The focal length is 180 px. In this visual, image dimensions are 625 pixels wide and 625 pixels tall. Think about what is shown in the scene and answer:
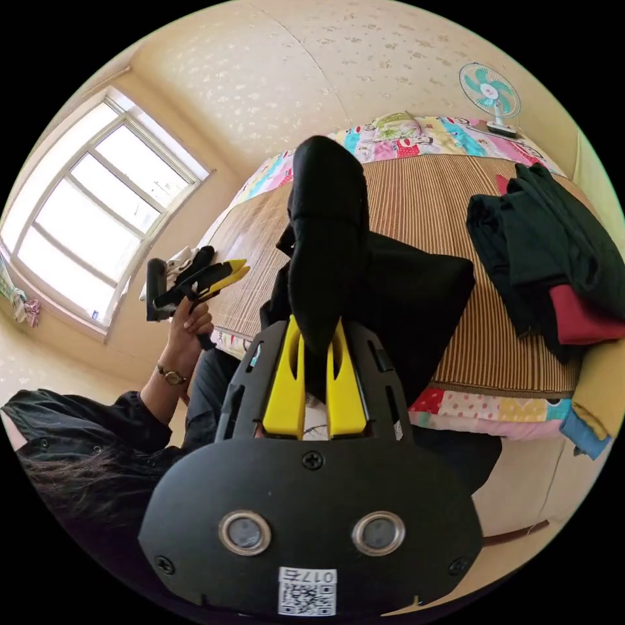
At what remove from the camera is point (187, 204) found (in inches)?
51.48

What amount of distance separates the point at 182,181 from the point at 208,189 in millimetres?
387

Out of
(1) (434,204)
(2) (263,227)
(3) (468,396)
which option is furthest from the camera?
(2) (263,227)

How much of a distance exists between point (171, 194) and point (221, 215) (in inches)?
35.37

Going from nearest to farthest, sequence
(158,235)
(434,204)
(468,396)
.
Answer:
1. (468,396)
2. (434,204)
3. (158,235)

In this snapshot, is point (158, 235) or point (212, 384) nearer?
point (212, 384)

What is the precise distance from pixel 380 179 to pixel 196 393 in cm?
96.6

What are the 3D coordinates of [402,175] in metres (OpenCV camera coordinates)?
(0.318, -0.486, 0.502)

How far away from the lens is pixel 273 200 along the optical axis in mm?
834

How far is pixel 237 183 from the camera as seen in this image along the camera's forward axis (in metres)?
1.605

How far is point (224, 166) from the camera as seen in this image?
145.3 centimetres

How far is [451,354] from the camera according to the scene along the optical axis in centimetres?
25.1

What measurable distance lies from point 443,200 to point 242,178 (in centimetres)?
204.6

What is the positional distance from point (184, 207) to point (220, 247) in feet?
3.279

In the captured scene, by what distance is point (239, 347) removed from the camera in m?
0.486

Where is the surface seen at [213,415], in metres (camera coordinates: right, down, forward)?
(-0.285, 0.292, 0.431)

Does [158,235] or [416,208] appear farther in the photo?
[158,235]

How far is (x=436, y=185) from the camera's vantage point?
1.358ft

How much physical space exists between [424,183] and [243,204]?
3.466 feet

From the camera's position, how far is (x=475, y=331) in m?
0.245

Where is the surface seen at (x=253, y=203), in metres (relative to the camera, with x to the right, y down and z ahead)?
(-0.348, -0.650, 0.957)

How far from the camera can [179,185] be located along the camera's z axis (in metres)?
1.349

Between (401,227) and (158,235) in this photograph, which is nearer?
(401,227)
